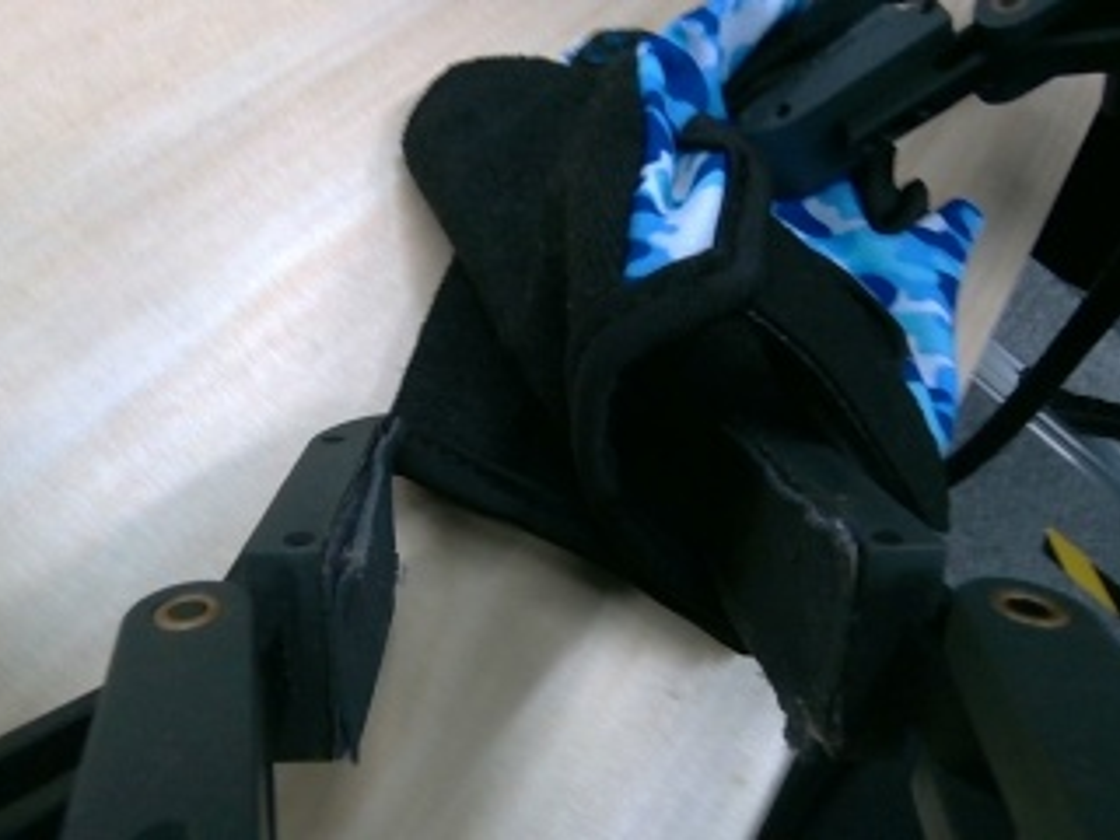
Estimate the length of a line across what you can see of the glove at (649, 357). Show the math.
True size ≈ 8.2 cm
Edges: (421, 333), (953, 389)
Size in the image = √((953 - 421)² + (389 - 333)²) = 535 px
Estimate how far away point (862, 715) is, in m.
0.070
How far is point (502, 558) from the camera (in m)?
0.116
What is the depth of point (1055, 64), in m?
0.124
